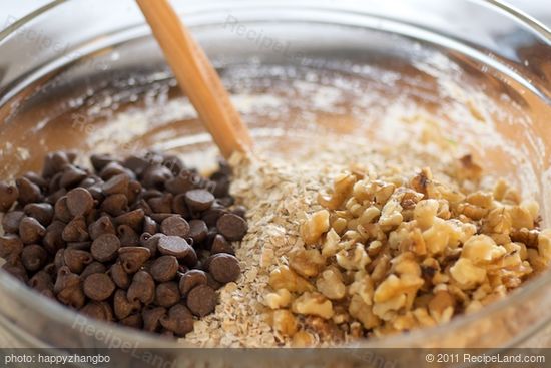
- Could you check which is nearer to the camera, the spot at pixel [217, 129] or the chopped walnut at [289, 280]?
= chopped walnut at [289, 280]
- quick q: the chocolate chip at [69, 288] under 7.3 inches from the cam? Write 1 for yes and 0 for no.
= 0
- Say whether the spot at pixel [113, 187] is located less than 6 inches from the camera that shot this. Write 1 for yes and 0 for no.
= 0
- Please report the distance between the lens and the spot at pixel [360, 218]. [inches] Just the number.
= 13.8
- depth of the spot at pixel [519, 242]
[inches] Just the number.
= 13.9
